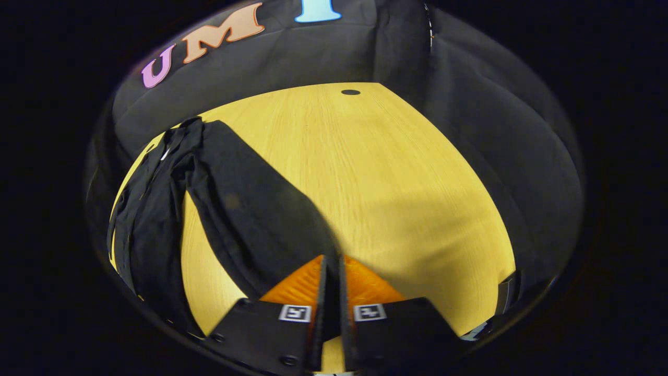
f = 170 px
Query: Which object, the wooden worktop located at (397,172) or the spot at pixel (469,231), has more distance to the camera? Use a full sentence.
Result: Of the wooden worktop located at (397,172) and the spot at pixel (469,231), the one sitting further away is the wooden worktop located at (397,172).
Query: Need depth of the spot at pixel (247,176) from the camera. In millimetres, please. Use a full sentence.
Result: The distance from the camera to the spot at pixel (247,176) is 203 millimetres.
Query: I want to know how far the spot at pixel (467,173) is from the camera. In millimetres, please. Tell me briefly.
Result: The depth of the spot at pixel (467,173) is 195 millimetres.
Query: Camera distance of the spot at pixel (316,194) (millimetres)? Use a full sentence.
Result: From the lens, the spot at pixel (316,194) is about 182 millimetres away.
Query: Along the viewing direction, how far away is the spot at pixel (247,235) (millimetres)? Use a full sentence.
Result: Relative to the camera, the spot at pixel (247,235) sits at a depth of 153 millimetres.
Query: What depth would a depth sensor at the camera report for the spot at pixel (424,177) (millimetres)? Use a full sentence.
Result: The spot at pixel (424,177) has a depth from the camera of 193 millimetres.
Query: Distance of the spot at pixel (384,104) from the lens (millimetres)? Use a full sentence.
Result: In this image, the depth of the spot at pixel (384,104) is roughly 332 millimetres.
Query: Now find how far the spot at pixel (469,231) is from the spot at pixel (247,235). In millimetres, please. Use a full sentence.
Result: The Euclidean distance from the spot at pixel (247,235) to the spot at pixel (469,231) measures 242 millimetres.
